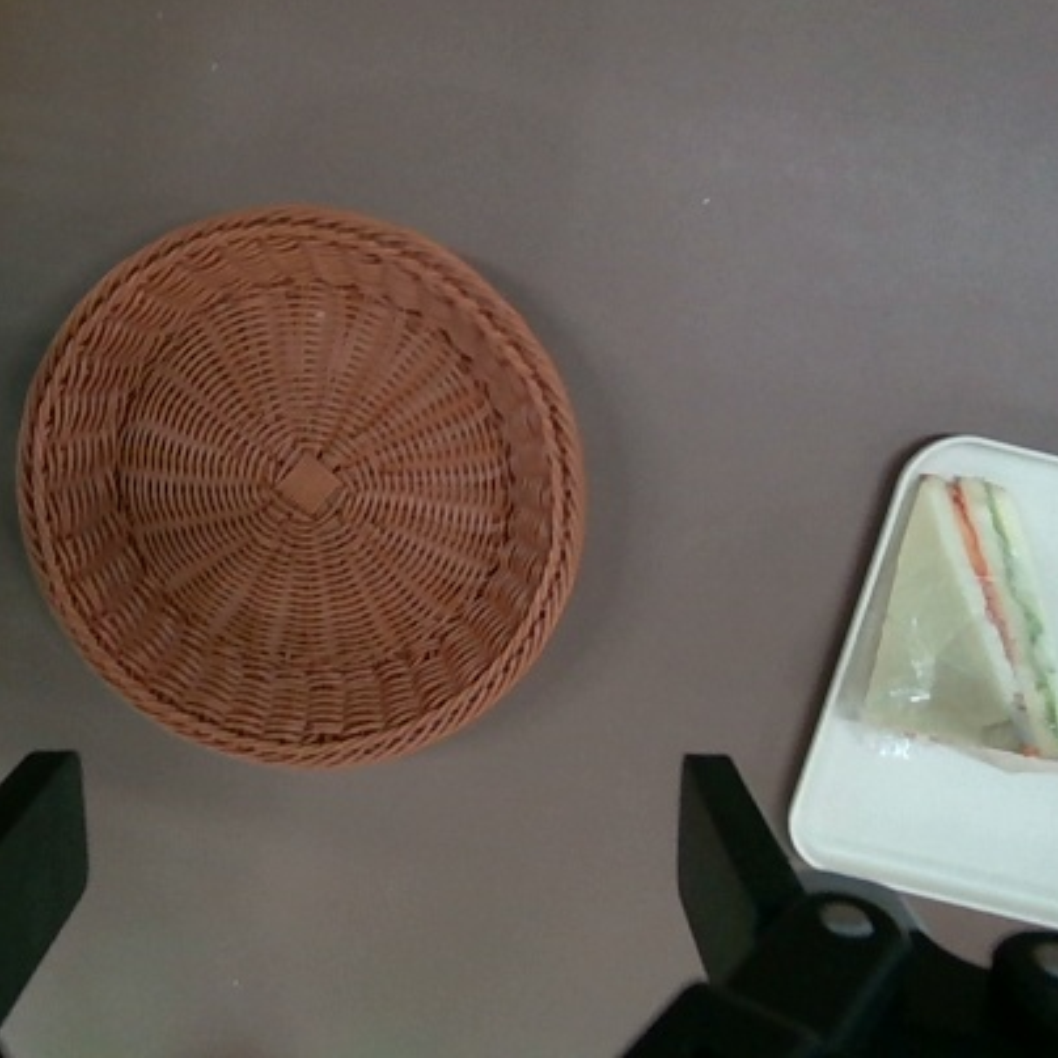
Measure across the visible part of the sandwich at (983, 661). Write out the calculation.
Real size: about 13.5 cm
Edges: (965, 748), (1015, 515)
Size in pixels = sqrt((1015 - 965)^2 + (748 - 515)^2) = 238 px
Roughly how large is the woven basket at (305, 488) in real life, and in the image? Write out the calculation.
Real size: about 28.9 cm
Edges: (19, 487), (582, 487)
Size in pixels = 582 - 19 = 563 px
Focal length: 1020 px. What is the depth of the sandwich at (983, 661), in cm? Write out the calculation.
Depth = focal length * real size / size in pixels = 1020 * 13.5 / 238 = 57.9 cm
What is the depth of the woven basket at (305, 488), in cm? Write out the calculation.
Depth = focal length * real size / size in pixels = 1020 * 28.9 / 563 = 52.4 cm
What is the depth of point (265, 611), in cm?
56.9
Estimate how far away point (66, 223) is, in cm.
54.8
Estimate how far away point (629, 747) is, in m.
0.586
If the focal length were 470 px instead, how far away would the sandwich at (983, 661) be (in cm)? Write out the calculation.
Depth = focal length * real size / size in pixels = 470 * 13.5 / 238 = 26.7 cm
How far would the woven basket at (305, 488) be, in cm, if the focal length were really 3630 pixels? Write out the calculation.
Depth = focal length * real size / size in pixels = 3630 * 28.9 / 563 = 186.3 cm
